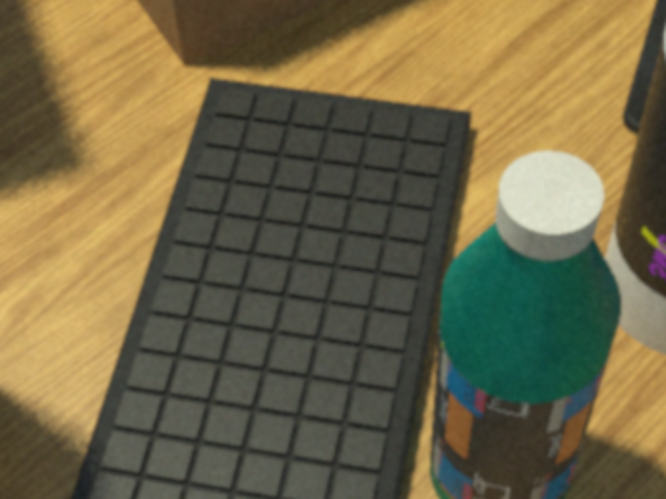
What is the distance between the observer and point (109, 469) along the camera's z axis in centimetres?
51.2

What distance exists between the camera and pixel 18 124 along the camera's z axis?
25.15 inches

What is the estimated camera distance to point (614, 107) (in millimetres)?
632

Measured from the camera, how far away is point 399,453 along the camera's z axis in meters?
0.51
